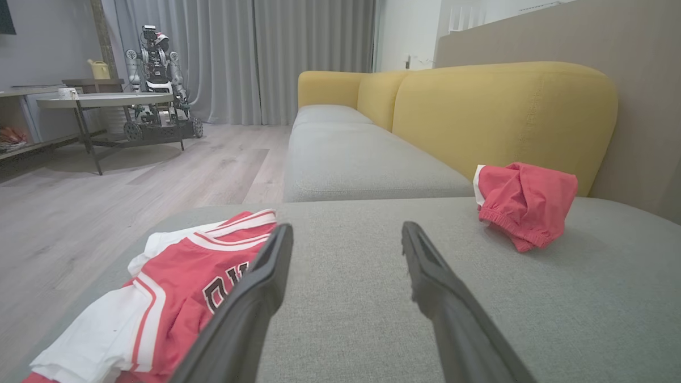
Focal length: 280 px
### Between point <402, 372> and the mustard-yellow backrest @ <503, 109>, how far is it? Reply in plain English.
Somewhere around 74.0 cm.

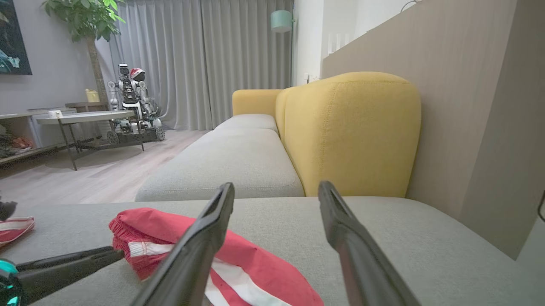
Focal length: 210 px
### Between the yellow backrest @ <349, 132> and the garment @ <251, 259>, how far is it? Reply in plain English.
Somewhere around 43.4 cm.

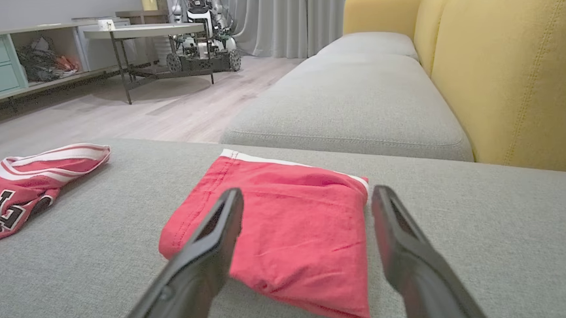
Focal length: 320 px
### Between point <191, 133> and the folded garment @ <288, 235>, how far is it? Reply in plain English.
Somewhere around 148.4 cm.

